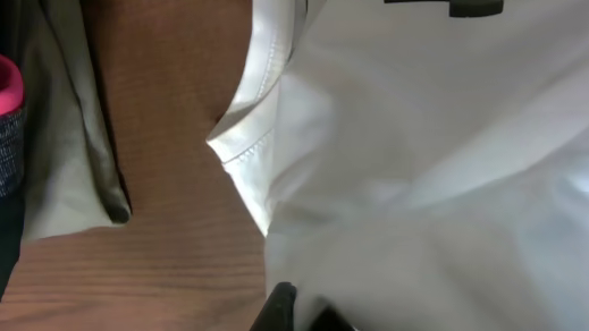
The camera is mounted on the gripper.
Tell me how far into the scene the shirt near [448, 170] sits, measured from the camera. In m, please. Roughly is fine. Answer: 0.17 m.
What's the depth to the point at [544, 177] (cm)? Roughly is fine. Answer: 17 cm.
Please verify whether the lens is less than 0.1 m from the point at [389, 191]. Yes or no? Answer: No.
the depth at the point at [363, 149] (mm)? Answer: 175 mm.
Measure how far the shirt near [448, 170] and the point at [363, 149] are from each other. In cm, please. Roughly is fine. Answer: 4 cm.
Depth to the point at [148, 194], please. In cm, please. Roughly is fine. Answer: 23 cm.
